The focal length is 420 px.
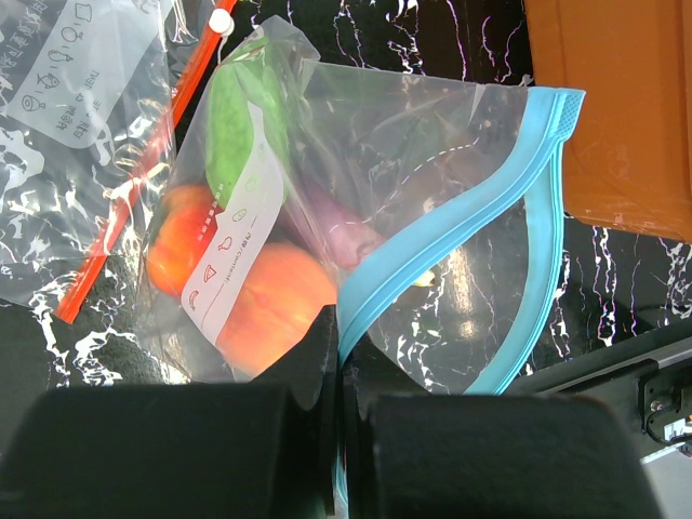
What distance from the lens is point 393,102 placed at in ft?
1.14

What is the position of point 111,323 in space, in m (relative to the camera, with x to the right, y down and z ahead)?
(-0.177, 0.045, 0.314)

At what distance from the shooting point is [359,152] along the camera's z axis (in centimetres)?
34.4

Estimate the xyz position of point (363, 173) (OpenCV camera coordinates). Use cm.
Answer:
(1.3, -7.4, 34.6)

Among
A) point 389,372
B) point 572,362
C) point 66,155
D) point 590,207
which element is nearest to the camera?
point 389,372

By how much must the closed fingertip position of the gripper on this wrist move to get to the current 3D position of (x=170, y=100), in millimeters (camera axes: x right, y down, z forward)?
(-124, -136, 148)

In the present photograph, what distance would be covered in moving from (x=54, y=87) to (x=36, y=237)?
102 millimetres

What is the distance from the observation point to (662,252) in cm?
46.0

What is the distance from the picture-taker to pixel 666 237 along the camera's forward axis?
0.989 feet

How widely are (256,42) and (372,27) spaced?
0.305 ft

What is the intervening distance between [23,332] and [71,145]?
138mm

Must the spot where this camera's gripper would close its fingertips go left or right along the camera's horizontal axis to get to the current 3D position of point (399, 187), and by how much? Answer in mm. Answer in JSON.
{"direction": "right", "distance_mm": 45}

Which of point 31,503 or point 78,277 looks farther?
point 78,277

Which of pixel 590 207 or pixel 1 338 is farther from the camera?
pixel 590 207

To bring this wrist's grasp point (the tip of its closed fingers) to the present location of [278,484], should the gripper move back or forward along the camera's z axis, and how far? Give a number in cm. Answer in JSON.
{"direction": "back", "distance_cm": 11.0}

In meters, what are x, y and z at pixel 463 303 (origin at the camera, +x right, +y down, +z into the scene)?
(0.109, 0.038, 0.398)

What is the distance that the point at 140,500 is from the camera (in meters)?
0.03

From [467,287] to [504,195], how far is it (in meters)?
0.28

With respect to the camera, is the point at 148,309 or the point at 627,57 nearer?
the point at 627,57

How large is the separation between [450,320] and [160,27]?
1.086 feet

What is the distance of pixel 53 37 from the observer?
0.27 meters

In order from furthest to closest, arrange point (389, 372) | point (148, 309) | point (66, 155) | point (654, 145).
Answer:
point (148, 309) > point (66, 155) > point (654, 145) > point (389, 372)

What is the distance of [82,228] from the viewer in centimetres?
29.7

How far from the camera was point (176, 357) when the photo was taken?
329 millimetres

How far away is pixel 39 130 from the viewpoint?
0.28 m

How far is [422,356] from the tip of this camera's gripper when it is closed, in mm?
265

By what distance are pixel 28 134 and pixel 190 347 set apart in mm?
183
